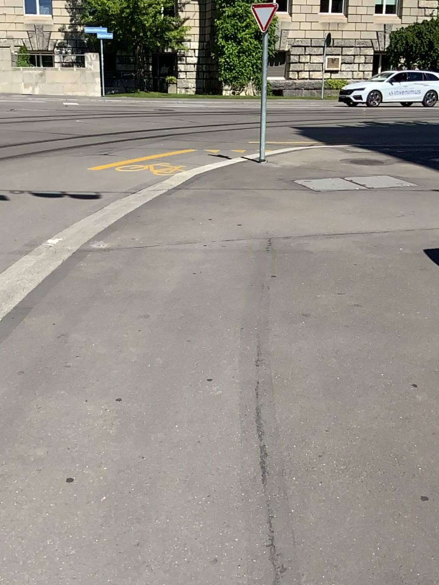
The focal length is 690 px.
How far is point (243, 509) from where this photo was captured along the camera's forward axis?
7.62 feet

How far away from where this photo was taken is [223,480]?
2481mm

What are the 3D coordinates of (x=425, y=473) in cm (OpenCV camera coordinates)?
(75, 66, 253)

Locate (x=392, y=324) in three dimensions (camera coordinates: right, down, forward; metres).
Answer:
(0.97, 0.18, 3.91)

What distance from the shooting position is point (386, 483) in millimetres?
2473

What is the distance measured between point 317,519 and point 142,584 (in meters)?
0.63

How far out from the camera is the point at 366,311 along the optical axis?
4089mm

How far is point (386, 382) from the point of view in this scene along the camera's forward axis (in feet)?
10.6

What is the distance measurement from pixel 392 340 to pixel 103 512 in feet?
6.49

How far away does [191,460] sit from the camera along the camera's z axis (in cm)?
260

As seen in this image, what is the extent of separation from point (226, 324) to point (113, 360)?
75cm

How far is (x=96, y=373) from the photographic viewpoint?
10.8 ft

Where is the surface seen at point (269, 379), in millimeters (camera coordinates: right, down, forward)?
(232, 410, 3257)

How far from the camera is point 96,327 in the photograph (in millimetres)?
3836

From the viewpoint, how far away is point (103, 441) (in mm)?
2721
